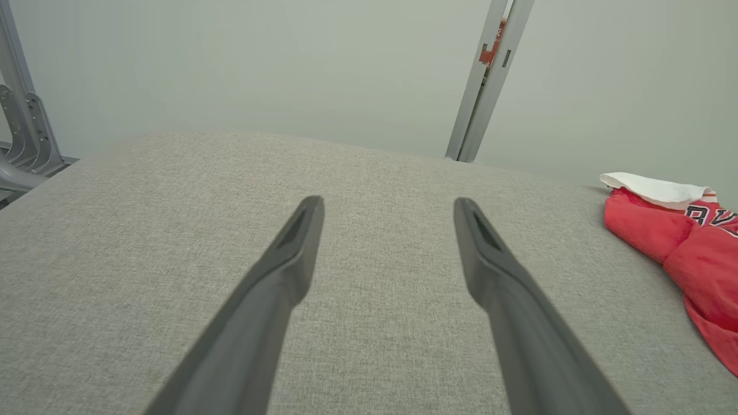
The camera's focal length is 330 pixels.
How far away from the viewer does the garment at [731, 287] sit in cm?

24.9

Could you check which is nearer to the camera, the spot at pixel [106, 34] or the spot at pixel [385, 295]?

spot at pixel [385, 295]

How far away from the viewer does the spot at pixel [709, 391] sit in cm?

21.2

